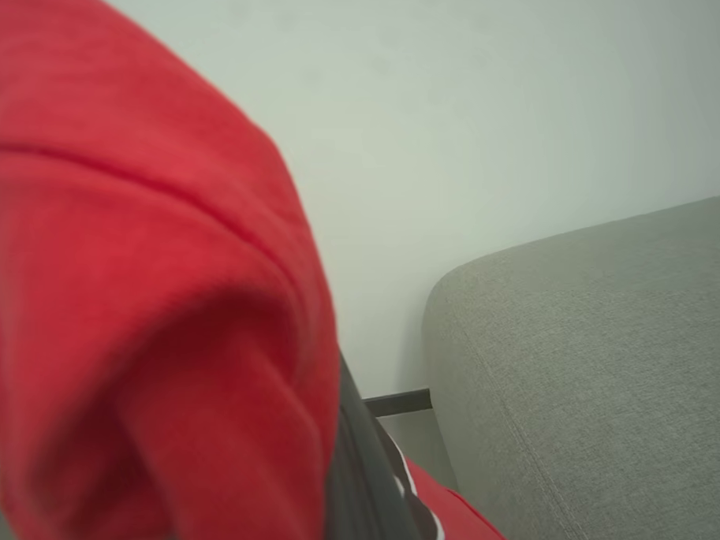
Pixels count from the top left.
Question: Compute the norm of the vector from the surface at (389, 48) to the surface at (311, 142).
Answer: 15.3 cm.

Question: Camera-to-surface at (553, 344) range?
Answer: 35.2 cm.

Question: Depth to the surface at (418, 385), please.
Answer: 74.0 cm.

